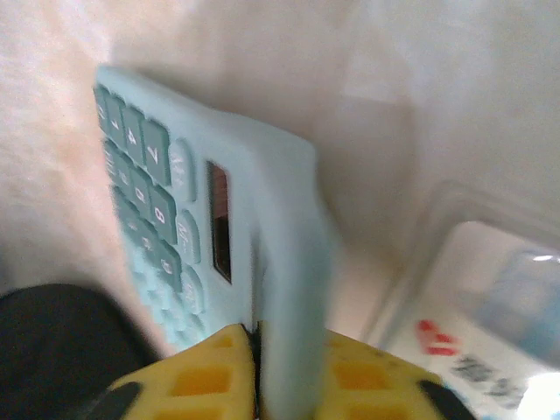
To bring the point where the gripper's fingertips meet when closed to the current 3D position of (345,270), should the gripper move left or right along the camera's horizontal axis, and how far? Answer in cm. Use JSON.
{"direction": "right", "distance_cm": 2.0}

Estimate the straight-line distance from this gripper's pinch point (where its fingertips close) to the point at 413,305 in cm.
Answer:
3.9

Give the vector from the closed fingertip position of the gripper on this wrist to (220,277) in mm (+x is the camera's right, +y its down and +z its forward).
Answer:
(-18, -16, 9)

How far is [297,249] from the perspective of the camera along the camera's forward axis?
0.204 feet

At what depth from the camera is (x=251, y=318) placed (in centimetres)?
9.0

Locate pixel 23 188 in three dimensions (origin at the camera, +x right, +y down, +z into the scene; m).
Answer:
(-0.220, -0.022, 0.292)

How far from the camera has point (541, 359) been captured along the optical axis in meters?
0.08

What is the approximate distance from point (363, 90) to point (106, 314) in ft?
0.79

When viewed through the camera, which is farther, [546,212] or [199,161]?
[199,161]

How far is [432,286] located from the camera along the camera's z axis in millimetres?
94

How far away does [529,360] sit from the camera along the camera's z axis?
0.08m

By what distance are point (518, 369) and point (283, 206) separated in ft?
0.25

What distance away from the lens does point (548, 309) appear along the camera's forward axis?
0.256 ft

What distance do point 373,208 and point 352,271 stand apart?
23 millimetres

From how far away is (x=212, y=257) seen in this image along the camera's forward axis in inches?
4.05

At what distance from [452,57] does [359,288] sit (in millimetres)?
69

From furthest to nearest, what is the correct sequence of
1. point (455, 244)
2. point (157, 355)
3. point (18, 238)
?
point (18, 238) > point (157, 355) > point (455, 244)

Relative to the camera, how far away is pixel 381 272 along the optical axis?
10.2 centimetres

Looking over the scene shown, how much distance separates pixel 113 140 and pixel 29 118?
0.465ft

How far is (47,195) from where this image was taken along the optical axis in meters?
0.26

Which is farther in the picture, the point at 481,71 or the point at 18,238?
the point at 18,238

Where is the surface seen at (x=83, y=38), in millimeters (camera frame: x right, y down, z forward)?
(-90, -80, 155)

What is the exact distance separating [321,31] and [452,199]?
0.177 feet

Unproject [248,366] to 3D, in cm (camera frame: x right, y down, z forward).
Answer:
(-0.6, 3.1, 6.9)

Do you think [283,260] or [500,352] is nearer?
[283,260]

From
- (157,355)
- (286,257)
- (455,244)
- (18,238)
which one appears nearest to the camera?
(286,257)

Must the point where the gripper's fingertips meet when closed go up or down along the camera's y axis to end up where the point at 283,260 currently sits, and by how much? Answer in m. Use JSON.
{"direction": "up", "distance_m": 0.027}
